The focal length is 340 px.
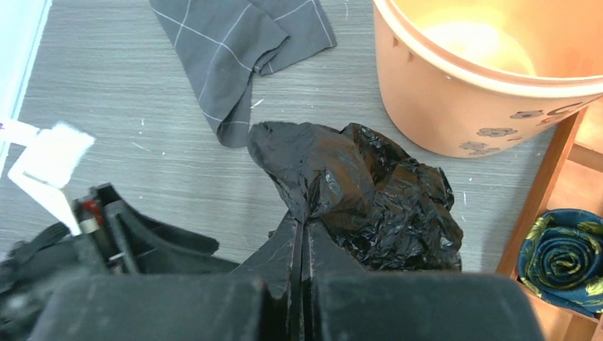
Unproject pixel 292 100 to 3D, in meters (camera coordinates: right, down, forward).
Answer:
(-0.013, -0.100, 0.493)

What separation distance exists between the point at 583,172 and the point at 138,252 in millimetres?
479

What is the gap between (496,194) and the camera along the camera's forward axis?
41.0 cm

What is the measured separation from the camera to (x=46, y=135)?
0.727ft

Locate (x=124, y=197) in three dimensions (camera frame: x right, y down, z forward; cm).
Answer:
(-26.7, 4.2, 51.6)

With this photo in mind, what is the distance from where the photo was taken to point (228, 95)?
1.621 feet

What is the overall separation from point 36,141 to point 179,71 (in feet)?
1.16

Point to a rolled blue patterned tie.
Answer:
(575, 257)

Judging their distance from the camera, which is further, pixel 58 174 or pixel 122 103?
pixel 122 103

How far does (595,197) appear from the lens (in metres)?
0.38

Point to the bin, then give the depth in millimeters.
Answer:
(468, 105), 252 millimeters

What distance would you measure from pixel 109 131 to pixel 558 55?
2.068 feet

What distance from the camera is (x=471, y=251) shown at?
0.40 metres

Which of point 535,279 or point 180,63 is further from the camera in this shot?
point 180,63

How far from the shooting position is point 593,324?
0.33 metres

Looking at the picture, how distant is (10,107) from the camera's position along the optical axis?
0.60 metres

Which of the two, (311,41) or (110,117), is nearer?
(311,41)

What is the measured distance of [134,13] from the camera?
589mm

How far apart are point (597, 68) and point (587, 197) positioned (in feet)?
0.51
